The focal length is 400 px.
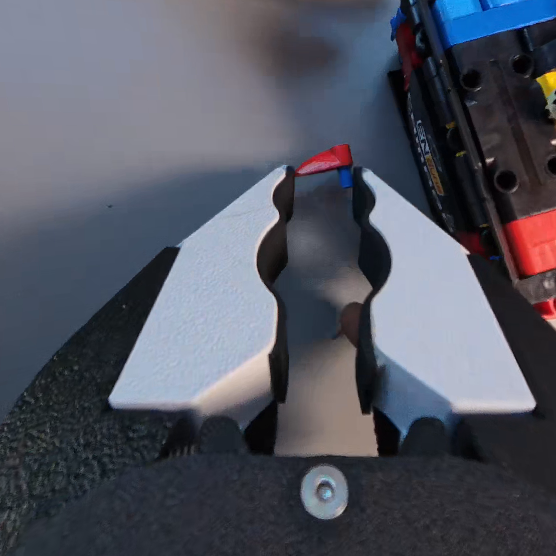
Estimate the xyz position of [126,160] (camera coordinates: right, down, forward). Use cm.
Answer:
(-6.1, -5.1, 16.9)

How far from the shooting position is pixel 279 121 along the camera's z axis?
0.528 ft

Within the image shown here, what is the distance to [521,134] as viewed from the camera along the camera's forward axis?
106 millimetres

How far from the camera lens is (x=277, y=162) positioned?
0.162 m

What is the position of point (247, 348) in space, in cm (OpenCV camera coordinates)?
(-0.5, 1.1, 7.6)

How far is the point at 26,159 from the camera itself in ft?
0.571

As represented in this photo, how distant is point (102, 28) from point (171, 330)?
0.156 meters

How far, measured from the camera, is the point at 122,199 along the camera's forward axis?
6.71 inches

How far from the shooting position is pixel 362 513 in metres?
0.053

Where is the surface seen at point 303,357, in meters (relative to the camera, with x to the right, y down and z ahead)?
(0.011, 0.028, 0.165)

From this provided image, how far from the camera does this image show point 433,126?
11.9cm

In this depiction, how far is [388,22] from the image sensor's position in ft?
0.500

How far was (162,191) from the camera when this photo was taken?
0.168m
